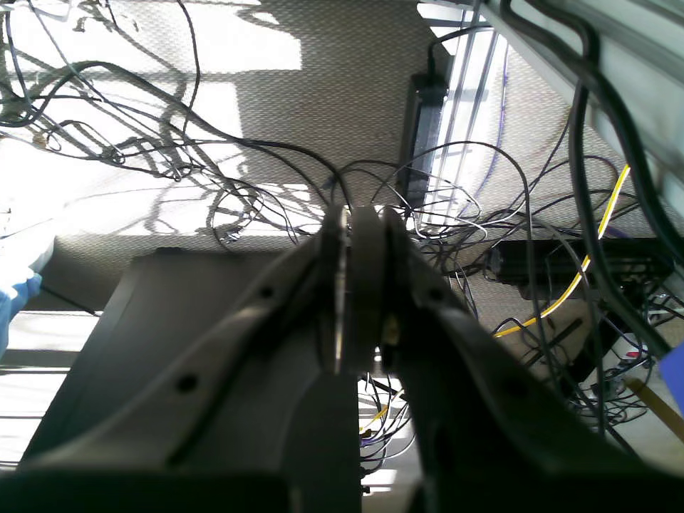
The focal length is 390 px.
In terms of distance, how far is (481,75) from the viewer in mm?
556

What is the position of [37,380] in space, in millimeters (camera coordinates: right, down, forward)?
(-918, 376, 1184)

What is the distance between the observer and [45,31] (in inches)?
22.39

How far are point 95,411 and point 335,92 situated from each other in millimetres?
587

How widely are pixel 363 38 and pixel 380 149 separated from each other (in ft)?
0.57

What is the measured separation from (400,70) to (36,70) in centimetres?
55.8

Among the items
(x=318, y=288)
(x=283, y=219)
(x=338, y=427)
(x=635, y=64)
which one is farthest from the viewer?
(x=283, y=219)

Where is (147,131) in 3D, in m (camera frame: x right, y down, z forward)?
(-0.327, -0.211, 0.666)

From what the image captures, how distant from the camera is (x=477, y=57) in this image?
537 mm

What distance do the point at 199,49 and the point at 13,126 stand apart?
363 mm

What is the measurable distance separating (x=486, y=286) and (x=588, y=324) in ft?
1.29

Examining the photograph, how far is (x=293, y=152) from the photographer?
68.0 centimetres

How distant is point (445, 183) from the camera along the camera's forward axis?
68.4 cm

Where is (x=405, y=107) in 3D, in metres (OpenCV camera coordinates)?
(0.100, -0.237, 0.613)

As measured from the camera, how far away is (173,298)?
723 mm

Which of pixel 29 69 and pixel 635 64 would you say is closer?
pixel 635 64

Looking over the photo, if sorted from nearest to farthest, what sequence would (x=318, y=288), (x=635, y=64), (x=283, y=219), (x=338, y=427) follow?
(x=318, y=288) → (x=635, y=64) → (x=338, y=427) → (x=283, y=219)

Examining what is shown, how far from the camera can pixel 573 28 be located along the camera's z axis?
229 millimetres

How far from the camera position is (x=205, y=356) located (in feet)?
0.23

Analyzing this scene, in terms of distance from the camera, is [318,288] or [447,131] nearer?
[318,288]

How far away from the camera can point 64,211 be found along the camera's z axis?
784mm

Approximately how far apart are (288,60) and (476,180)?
389 millimetres

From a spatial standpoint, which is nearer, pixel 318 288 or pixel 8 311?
pixel 318 288
